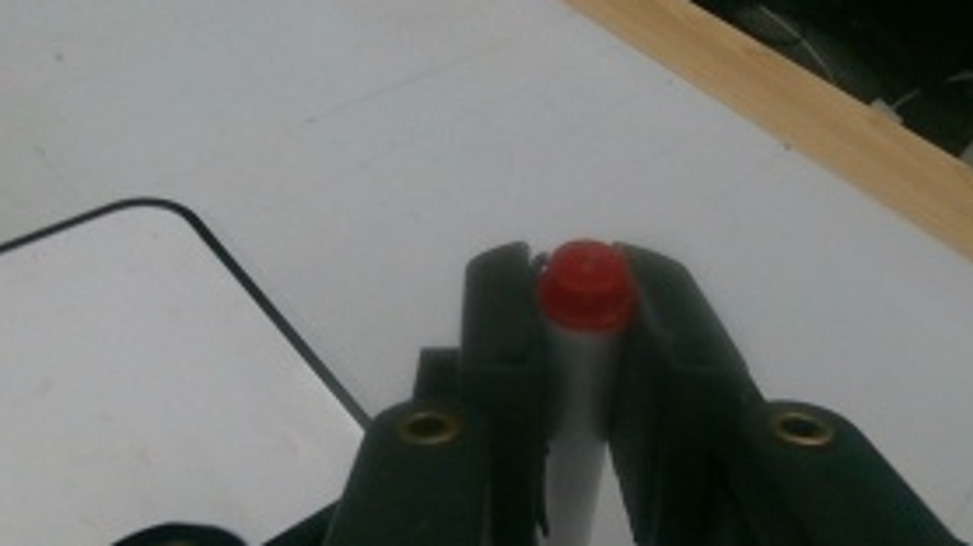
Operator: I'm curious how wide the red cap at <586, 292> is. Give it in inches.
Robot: Around 0.4 inches.
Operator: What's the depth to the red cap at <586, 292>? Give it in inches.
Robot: Around 3.5 inches.
